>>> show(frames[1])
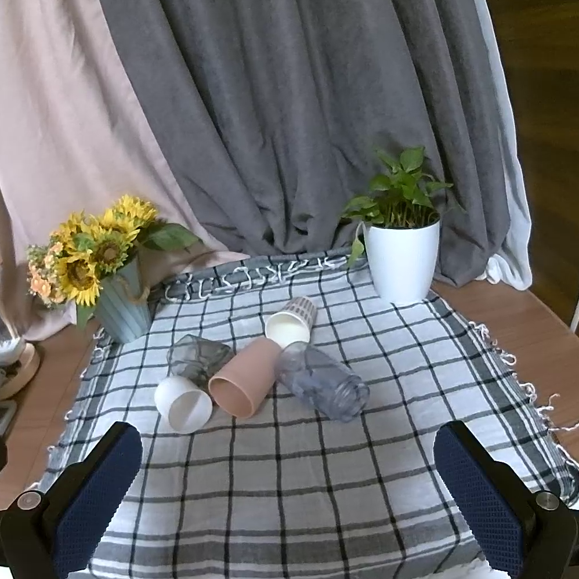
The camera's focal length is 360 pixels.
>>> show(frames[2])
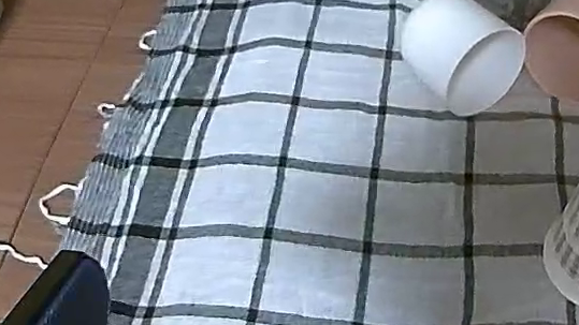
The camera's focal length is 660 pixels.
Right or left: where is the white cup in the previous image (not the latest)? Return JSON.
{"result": "left"}
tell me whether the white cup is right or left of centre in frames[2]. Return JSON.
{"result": "right"}
